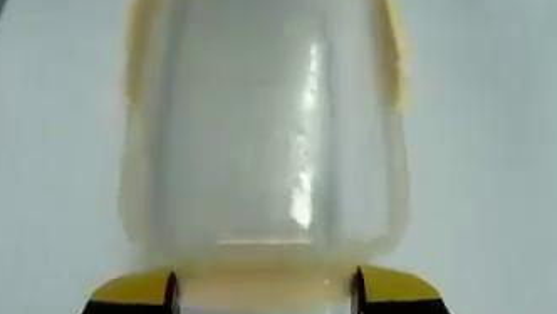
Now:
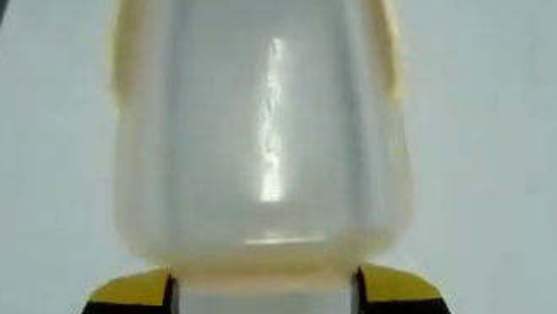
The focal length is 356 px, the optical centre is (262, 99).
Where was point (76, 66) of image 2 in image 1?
[47, 311]
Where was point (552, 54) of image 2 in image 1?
[536, 299]
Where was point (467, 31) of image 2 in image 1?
[463, 300]
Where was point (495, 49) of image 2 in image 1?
[483, 313]
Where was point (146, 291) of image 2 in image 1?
on the gripper
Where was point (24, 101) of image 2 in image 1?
out of view
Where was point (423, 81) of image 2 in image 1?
out of view
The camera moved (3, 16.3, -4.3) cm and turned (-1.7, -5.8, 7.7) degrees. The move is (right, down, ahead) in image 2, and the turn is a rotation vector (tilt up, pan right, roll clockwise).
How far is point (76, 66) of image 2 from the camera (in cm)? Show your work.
Same point in image 1: (47, 311)
Lens distortion: too large to triangulate
Depth by eye ~ 21.8 cm
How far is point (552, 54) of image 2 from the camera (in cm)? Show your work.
Same point in image 1: (536, 299)
Lens distortion: too large to triangulate
Depth by eye ~ 21.4 cm
